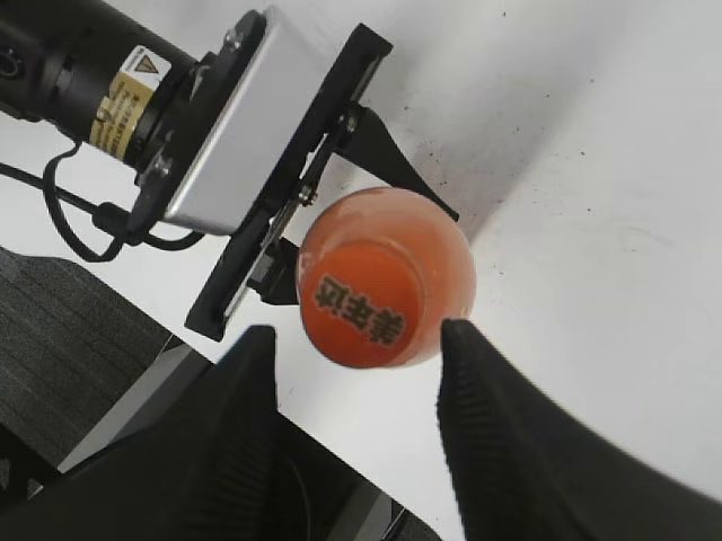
how far past point (487, 69) is point (141, 370), depth-wise
Report lengths in cm.
Approximately 77.9cm
how far past point (357, 169) is point (137, 378), depth-wise
Report lengths in cm.
Approximately 76.7cm
how far past point (452, 462) is point (432, 19), depth-wise
Report lengths in cm.
Approximately 24.3cm
how far past the cap at (363, 306) is point (369, 378), depth-wise
Report lengths in cm.
Approximately 24.7cm
how far between point (137, 378) and point (369, 378)
Report lengths in cm.
Approximately 90.4cm
How far does point (432, 19) sit from the cap at (363, 306)? Report lengths in cm.
Approximately 28.0cm
